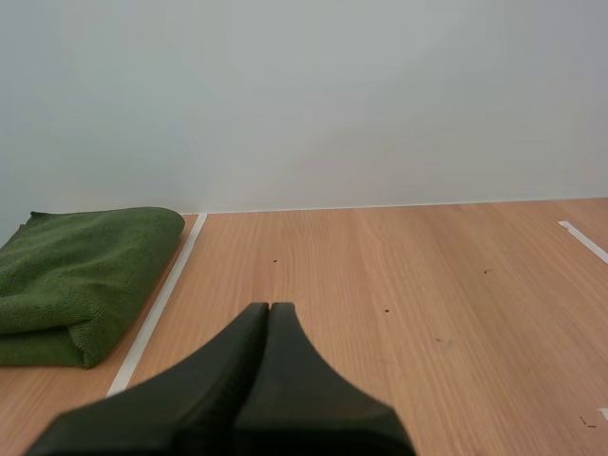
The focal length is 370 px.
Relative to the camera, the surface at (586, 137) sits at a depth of 0.445 m.
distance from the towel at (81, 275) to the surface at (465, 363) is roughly 0.316 m
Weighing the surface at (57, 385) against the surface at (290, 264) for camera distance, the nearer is the surface at (57, 385).
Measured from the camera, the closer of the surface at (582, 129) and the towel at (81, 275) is the towel at (81, 275).
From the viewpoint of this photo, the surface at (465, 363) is 0.271 m away.
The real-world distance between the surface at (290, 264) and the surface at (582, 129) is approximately 0.386 m.
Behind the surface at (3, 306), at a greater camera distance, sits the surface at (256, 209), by 0.221 m.
